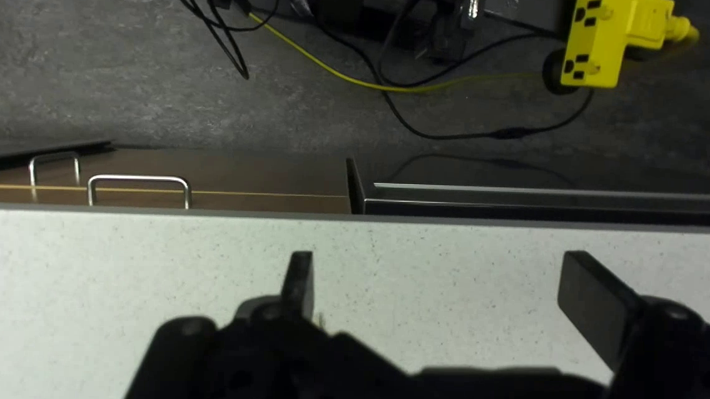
For pixel x=150, y=102 and pixel x=672, y=236, which is farther from the camera?
Answer:
Pixel x=150, y=102
At what distance from the camera does pixel x=563, y=22 appear?
Answer:
0.412 m
Find out if pixel x=331, y=75 is farther than 1.9 m from the camera
Answer:
No
So how much further back is pixel x=12, y=16 than pixel x=313, y=204, then?
Answer:
0.787 m
Give me the range from the camera to pixel x=493, y=354.
Answer:
0.431 m
